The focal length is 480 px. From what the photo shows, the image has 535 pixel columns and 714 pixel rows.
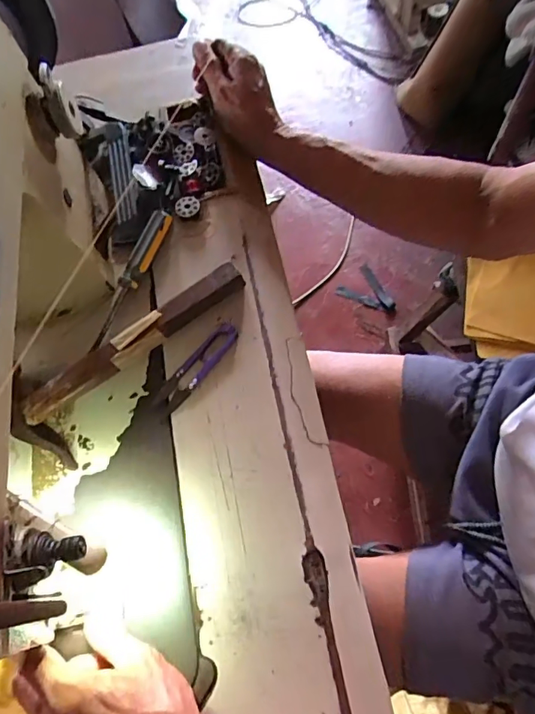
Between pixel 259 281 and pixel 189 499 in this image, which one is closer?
pixel 189 499

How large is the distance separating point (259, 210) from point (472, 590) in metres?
0.444

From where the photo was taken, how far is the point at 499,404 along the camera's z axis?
528 millimetres

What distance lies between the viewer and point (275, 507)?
375mm

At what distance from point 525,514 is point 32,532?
0.394 metres

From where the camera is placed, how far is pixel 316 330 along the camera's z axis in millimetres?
1379

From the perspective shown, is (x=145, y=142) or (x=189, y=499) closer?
(x=189, y=499)

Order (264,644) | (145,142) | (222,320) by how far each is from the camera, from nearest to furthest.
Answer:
(264,644) < (222,320) < (145,142)

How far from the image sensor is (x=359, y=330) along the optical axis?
1319 mm

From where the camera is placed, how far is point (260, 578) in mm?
356

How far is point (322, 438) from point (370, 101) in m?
1.566

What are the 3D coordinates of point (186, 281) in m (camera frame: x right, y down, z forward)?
(-0.083, -0.076, 0.485)

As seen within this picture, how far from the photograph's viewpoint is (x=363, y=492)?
111.0cm

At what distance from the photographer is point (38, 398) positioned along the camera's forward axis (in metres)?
0.406

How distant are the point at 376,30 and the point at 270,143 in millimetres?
1770

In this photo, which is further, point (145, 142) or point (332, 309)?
point (332, 309)

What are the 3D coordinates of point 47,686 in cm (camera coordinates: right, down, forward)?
(-12.8, 19.2, 27.8)

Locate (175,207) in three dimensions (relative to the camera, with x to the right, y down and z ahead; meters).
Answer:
(-0.093, -0.151, 0.484)

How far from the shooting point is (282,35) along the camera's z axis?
1.794 m

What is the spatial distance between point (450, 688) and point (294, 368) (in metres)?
0.339

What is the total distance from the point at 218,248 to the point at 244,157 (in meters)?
0.103

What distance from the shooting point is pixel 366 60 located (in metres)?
1.736

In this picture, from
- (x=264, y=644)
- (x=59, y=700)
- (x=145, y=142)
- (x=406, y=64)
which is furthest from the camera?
(x=406, y=64)
